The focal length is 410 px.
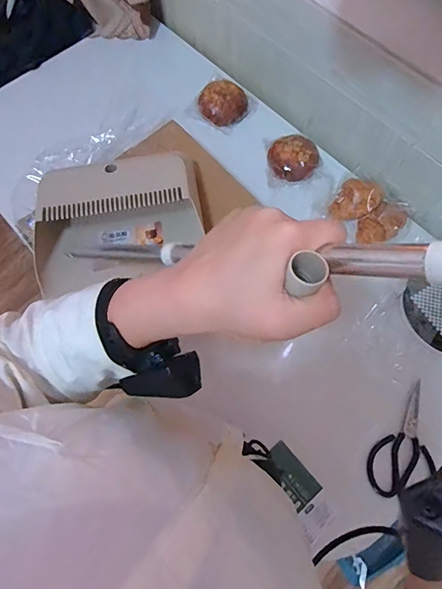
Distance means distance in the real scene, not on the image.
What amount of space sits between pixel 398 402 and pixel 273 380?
0.212 meters

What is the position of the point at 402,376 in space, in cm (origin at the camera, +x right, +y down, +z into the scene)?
(30.5, 13.7, 68.9)

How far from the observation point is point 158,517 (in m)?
0.245

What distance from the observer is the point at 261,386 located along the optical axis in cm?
74.9

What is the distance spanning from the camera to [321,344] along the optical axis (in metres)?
0.733

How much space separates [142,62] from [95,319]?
985 millimetres

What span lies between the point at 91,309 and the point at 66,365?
49 millimetres

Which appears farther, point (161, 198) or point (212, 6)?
point (212, 6)

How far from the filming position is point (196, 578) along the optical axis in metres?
0.227

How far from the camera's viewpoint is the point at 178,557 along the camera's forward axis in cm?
23.1

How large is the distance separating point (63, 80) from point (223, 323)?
101.8 cm

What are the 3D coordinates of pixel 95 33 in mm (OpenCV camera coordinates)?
(-307, -639, 1003)

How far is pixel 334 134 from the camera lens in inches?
33.19

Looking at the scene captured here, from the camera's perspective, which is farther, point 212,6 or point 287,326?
point 212,6

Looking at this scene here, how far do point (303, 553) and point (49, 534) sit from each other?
7.03 inches

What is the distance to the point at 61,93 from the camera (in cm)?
103.5

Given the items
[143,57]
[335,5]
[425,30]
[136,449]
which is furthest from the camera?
[143,57]

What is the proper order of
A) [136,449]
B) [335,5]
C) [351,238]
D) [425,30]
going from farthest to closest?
[351,238] → [335,5] → [425,30] → [136,449]

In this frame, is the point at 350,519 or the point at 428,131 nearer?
the point at 350,519

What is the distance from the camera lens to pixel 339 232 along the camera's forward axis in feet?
0.804

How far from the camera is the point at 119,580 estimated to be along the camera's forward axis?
0.209 m

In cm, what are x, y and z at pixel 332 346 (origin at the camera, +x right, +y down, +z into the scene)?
(19.9, 9.2, 72.9)

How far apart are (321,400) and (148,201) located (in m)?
0.450
